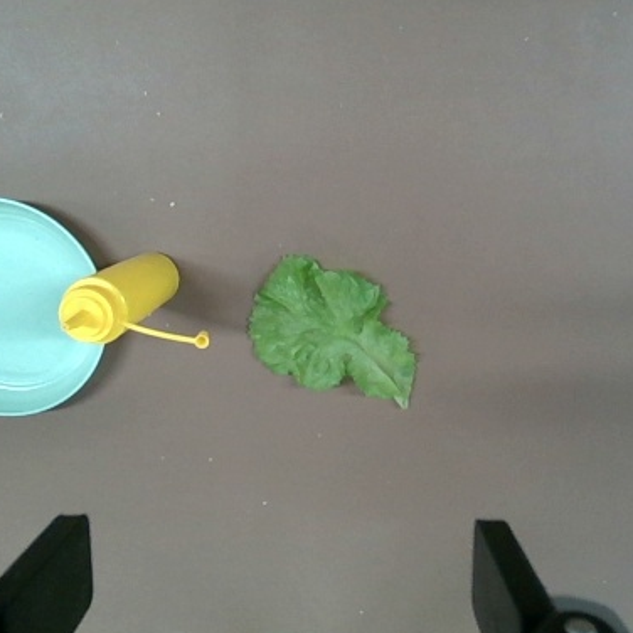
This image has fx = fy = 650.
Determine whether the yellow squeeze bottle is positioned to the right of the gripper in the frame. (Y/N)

N

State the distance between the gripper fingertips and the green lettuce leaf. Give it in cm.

41.1 cm

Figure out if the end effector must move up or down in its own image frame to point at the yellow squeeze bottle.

up

